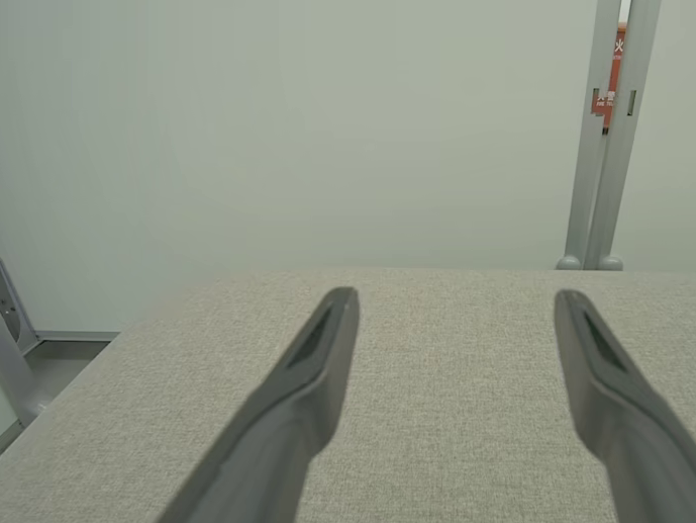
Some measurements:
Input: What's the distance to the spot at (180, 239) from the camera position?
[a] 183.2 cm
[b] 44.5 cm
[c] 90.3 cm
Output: c
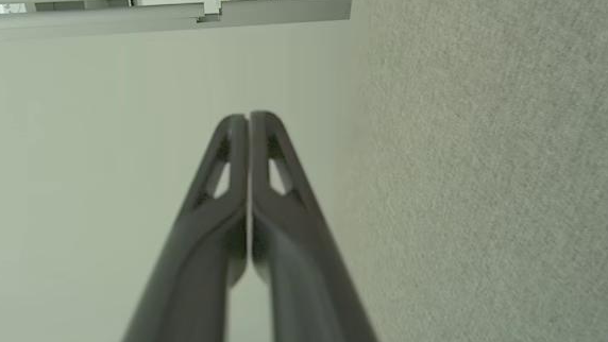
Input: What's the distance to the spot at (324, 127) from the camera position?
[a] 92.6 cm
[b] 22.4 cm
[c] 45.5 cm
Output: a
